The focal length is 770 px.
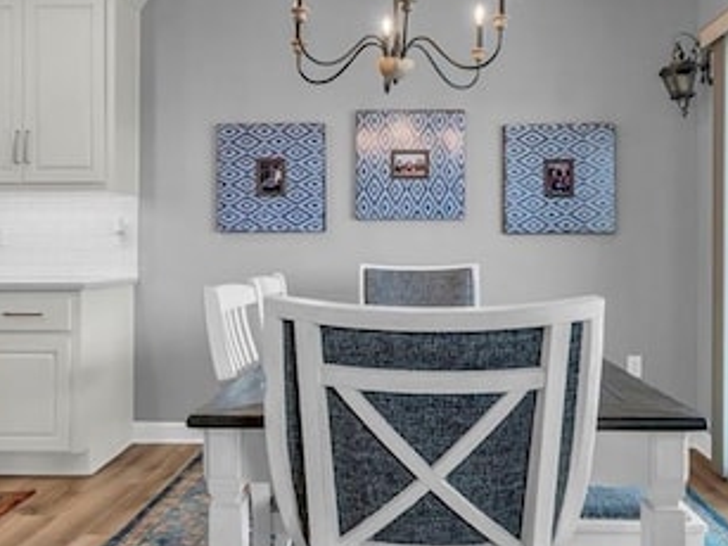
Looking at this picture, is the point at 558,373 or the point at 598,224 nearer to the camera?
the point at 558,373

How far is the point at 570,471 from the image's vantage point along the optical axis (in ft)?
4.17

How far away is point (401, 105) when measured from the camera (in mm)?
4018

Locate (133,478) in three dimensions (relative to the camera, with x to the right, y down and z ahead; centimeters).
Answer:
(-106, 94, 362)

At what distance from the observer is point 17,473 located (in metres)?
3.70

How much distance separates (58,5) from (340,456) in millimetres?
3326

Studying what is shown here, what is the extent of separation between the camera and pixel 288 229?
4071 mm

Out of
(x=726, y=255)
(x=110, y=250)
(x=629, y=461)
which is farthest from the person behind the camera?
(x=110, y=250)

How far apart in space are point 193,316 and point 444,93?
1791mm

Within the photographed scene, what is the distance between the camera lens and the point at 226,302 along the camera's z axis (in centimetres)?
210

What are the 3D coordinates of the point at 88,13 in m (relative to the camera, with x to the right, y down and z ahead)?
(-1.35, -1.28, 3.76)

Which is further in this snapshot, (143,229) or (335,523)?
(143,229)

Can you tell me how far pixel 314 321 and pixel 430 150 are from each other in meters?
2.94

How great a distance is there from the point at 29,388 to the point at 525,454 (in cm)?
298

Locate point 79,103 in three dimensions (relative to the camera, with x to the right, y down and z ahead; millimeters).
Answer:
(-1389, -835, 3775)

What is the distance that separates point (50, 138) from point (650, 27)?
3125 millimetres

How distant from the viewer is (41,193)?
399cm

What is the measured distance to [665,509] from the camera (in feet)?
4.81

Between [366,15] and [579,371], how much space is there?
3201 mm

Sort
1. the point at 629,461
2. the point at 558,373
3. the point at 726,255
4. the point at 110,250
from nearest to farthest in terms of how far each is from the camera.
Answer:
the point at 558,373
the point at 629,461
the point at 726,255
the point at 110,250

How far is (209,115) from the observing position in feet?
13.5

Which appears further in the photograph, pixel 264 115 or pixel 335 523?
pixel 264 115

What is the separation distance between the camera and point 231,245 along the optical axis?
162 inches
